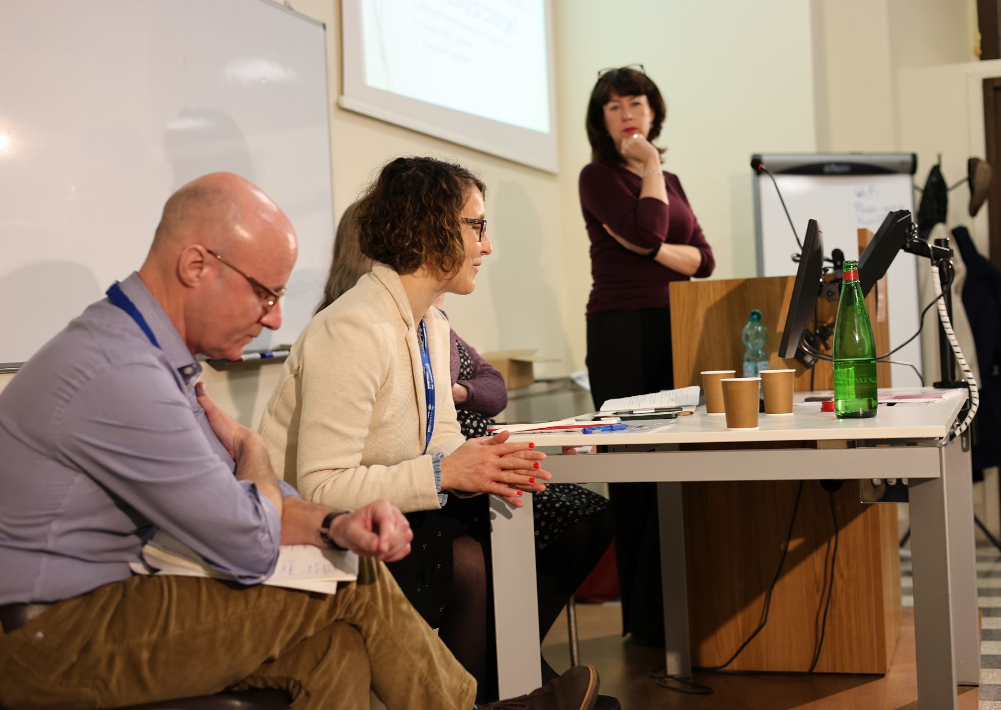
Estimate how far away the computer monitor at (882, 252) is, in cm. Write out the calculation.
Endpoints: (909, 211), (860, 285)
True size ≈ 20.2 cm
Size in the image = √((909 − 860)² + (285 − 211)²) = 89 px
Focal length ≈ 1000 px
Depth = focal length × true size / size in the image = 1000 × 20.2 / 89 = 227.0 cm
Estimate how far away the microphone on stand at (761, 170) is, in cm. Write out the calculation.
Endpoints: (752, 157), (802, 243)
True size ≈ 40.4 cm
Size in the image = √((802 − 752)² + (243 − 157)²) = 99 px
Depth = focal length × true size / size in the image = 1000 × 40.4 / 99 = 408.1 cm
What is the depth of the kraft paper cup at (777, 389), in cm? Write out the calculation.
Endpoints: (777, 369), (777, 414)
True size ≈ 8.5 cm
Size in the image = 414 − 369 = 45 px
Depth = focal length × true size / size in the image = 1000 × 8.5 / 45 = 188.9 cm
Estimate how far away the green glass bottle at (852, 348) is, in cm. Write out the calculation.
Endpoints: (850, 260), (856, 418)
True size ≈ 29.1 cm
Size in the image = √((856 − 850)² + (418 − 260)²) = 158 px
Depth = focal length × true size / size in the image = 1000 × 29.1 / 158 = 184.2 cm
